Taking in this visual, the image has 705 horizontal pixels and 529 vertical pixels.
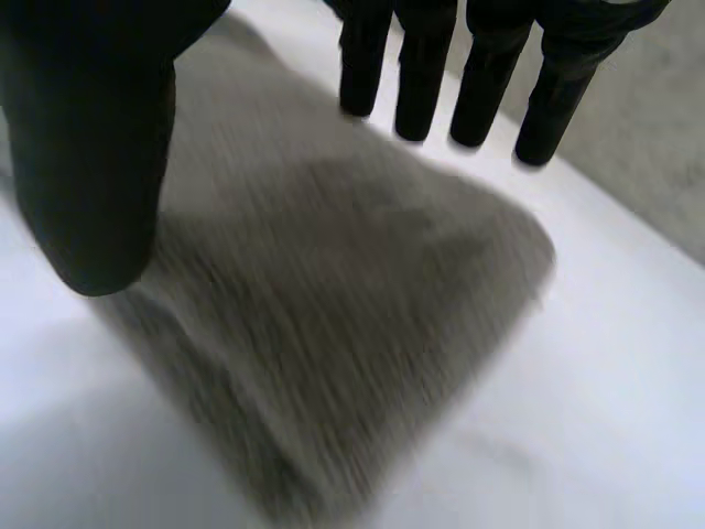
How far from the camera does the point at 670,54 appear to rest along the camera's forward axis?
47.4 centimetres

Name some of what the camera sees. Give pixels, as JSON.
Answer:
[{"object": "towel", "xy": [332, 310]}]

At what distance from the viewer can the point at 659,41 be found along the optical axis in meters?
0.477

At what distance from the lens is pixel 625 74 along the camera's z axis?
50.5 centimetres

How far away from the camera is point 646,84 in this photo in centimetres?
49.4
